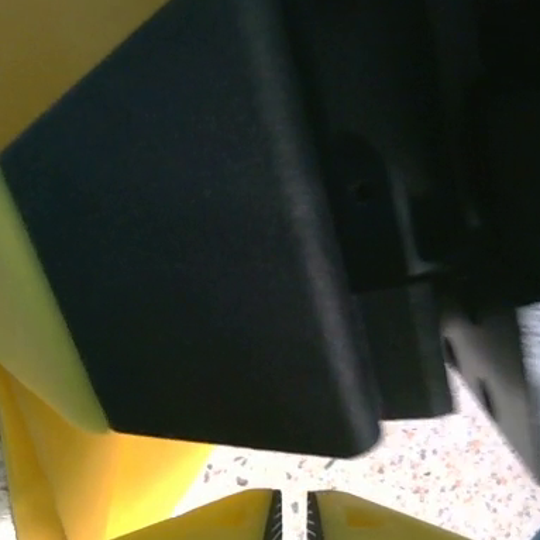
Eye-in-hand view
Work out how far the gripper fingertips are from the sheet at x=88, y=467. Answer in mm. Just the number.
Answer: 47
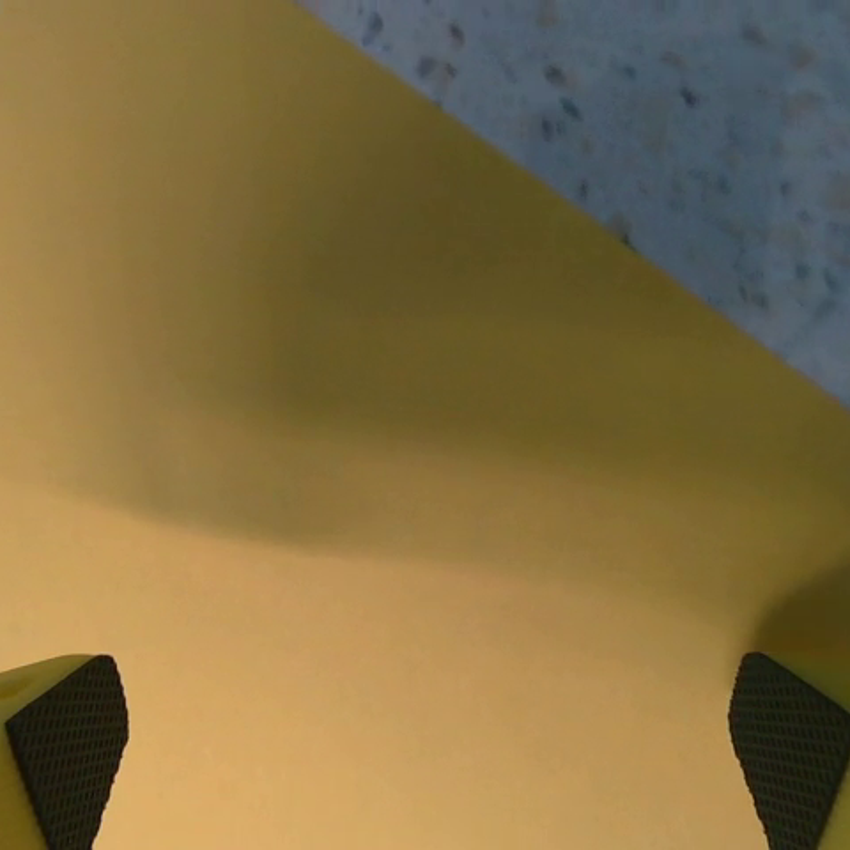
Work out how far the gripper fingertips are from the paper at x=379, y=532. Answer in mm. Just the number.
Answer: 24
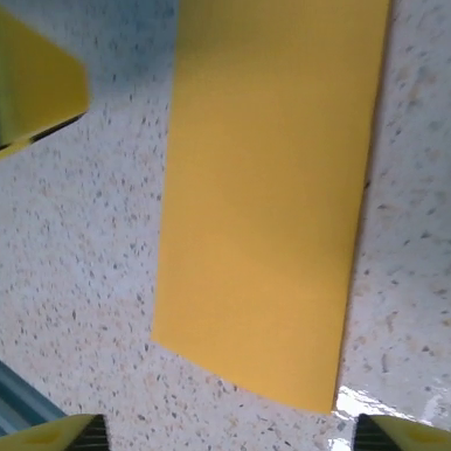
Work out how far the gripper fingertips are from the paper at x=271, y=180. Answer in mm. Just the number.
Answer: 109
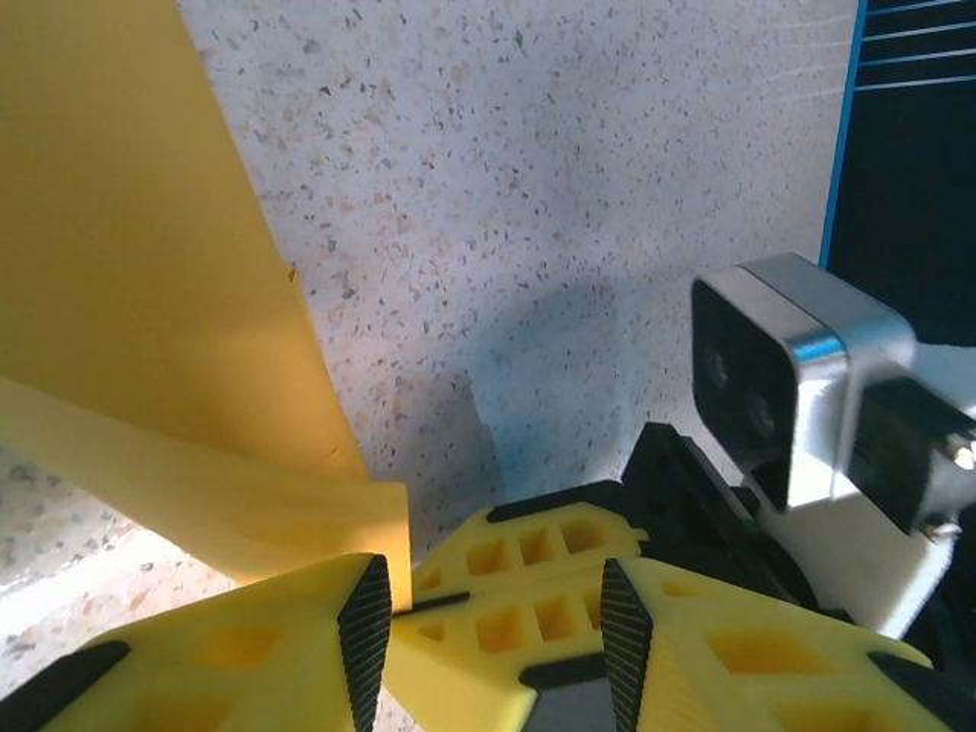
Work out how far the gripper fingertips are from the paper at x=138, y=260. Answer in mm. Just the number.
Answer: 78
